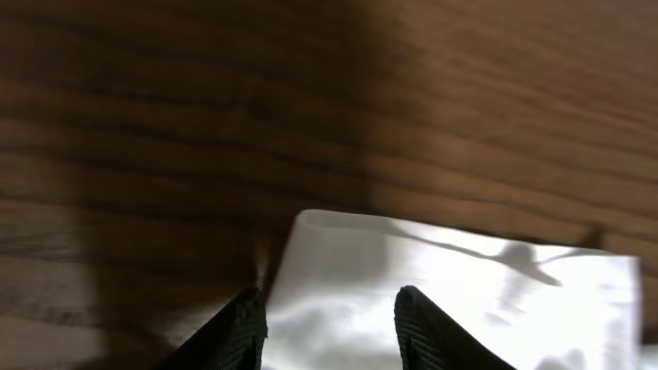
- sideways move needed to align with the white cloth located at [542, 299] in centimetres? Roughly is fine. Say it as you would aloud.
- nine centimetres to the right
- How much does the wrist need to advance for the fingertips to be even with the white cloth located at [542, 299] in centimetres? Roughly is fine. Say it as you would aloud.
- four centimetres
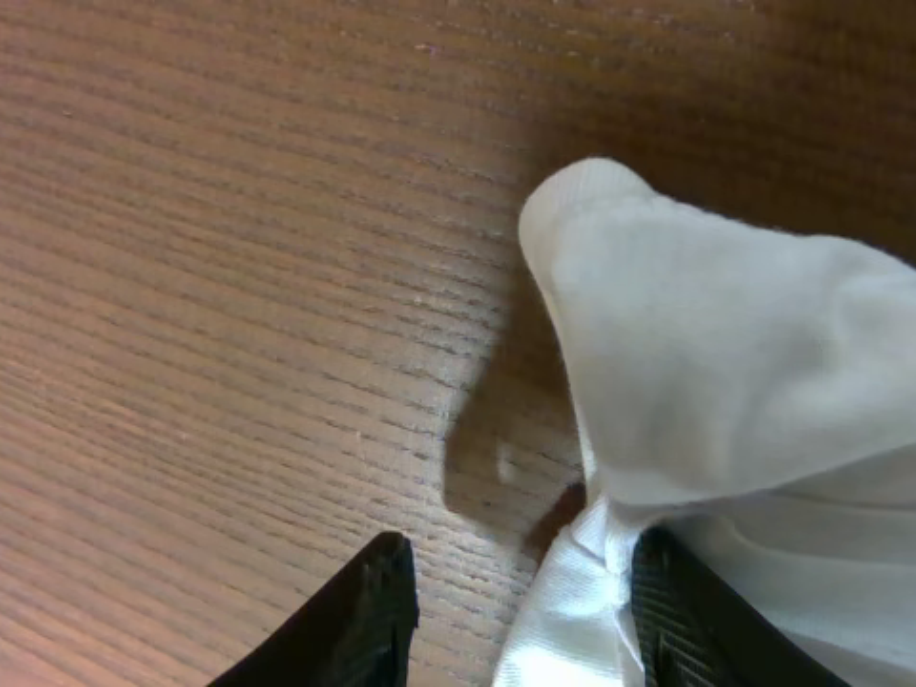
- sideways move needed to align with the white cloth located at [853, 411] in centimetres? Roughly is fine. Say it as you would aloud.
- four centimetres to the right
